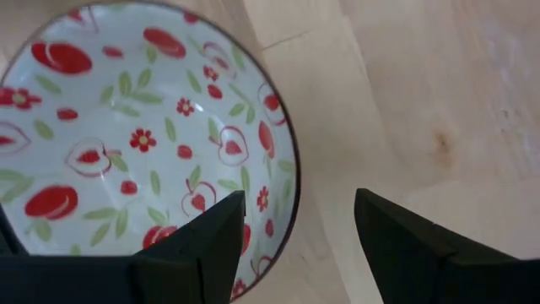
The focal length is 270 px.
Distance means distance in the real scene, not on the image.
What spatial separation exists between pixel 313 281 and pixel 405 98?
10.9 cm

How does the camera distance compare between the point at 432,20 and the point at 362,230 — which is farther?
the point at 432,20

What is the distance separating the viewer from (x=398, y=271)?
7.3 cm

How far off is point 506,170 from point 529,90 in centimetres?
3.8

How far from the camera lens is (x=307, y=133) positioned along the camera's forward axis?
138 mm

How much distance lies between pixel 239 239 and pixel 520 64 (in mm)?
146

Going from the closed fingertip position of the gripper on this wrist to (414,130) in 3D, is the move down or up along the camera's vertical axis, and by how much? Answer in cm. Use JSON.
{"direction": "up", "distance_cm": 3.0}

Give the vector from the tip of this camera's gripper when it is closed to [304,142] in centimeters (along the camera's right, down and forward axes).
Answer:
(0.7, -2.5, 3.0)

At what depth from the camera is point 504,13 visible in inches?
4.69

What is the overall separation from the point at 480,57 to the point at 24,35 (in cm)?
23.2

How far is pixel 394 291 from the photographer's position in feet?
0.248

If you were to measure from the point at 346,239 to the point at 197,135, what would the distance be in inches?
3.74

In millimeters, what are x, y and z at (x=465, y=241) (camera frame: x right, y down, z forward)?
(46, 20, 63)

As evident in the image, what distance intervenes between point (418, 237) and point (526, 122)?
0.110 meters

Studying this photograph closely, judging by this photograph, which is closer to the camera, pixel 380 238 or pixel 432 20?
pixel 380 238

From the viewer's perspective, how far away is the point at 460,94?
12.7cm

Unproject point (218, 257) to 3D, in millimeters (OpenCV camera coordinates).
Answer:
(-13, 27, 70)

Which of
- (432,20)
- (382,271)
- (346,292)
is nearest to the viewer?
(382,271)

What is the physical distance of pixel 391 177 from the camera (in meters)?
0.137

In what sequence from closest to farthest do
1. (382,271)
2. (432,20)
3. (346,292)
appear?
(382,271) → (432,20) → (346,292)

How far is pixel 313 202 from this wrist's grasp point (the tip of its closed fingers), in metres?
0.037

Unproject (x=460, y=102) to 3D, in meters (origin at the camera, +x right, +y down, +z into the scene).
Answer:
(0.091, -0.025, 0.127)

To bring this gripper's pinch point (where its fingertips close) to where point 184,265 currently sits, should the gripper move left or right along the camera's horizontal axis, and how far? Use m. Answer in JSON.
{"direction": "left", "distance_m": 0.027}

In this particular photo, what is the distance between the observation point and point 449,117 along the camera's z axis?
0.423 feet

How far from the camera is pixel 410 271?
0.222 feet

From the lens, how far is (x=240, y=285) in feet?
0.343

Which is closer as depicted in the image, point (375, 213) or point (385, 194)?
point (375, 213)
